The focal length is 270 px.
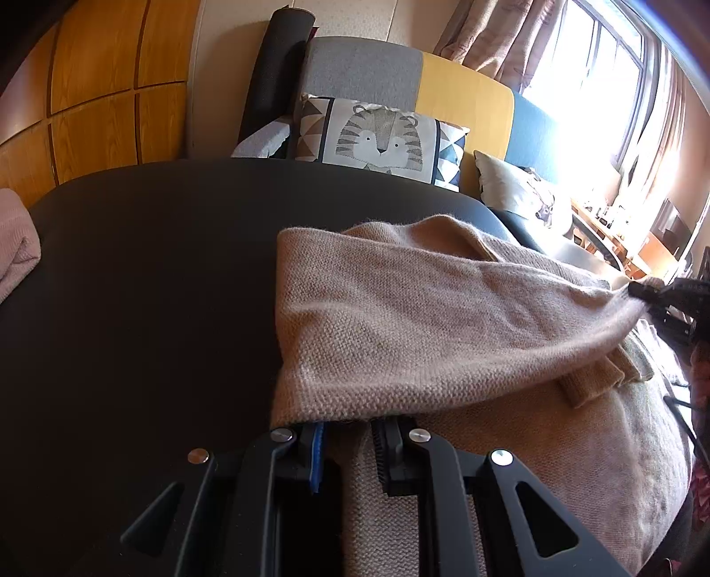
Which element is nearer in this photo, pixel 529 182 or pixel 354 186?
pixel 354 186

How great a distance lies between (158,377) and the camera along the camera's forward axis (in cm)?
11.3

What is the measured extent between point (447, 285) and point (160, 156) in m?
1.15

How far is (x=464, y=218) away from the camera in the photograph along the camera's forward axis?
31.4 cm

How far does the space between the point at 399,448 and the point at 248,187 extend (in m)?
0.29

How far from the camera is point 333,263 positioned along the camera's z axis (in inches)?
6.26

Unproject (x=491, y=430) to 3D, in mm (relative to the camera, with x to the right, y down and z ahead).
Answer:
(72, 61, 116)

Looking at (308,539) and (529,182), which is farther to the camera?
(529,182)

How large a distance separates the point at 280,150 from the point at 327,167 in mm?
478

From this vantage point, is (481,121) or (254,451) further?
(481,121)

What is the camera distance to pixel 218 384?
119mm

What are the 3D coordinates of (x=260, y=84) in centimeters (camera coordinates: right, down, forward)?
(-29.7, -75.9, 64.3)

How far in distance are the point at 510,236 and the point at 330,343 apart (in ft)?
1.08

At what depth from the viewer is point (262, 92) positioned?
66.1cm

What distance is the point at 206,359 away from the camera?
127mm

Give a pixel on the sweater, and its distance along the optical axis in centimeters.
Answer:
[422,320], 13.7 centimeters

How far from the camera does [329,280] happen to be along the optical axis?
0.15 meters

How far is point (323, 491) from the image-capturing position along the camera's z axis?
0.10 meters
